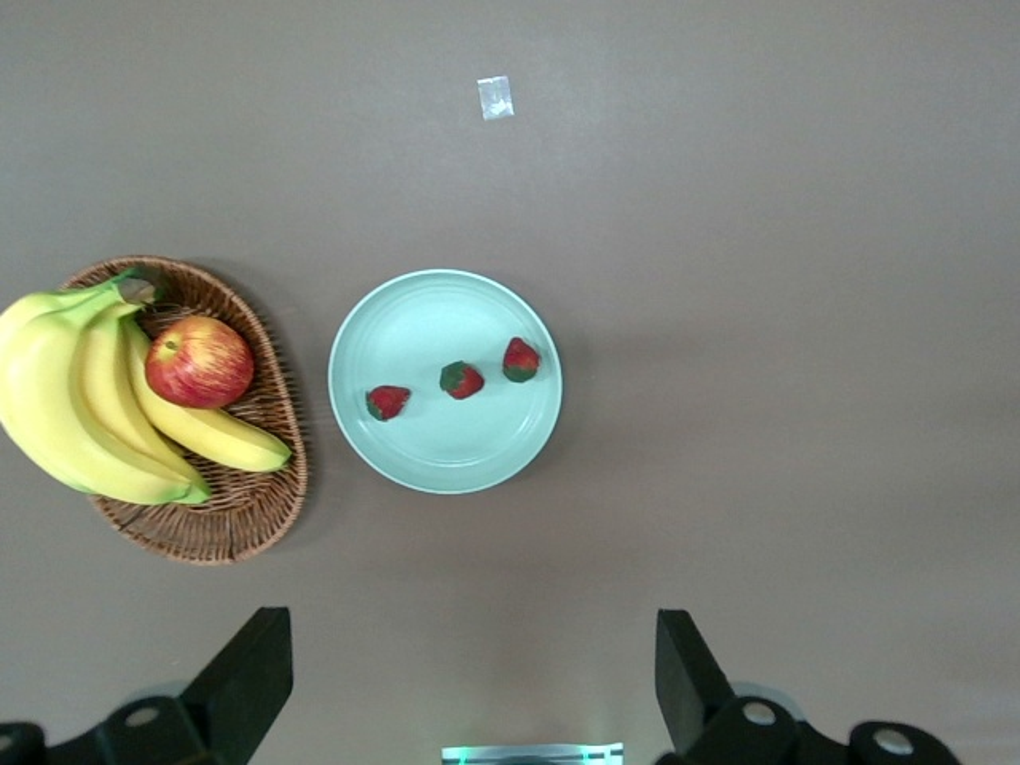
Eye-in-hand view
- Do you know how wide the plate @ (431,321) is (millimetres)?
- approximately 200 mm
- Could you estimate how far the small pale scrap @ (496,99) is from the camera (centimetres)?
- approximately 48.6 cm
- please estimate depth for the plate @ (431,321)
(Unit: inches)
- approximately 20.9 in
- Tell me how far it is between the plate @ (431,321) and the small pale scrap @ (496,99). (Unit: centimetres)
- approximately 18.5 cm
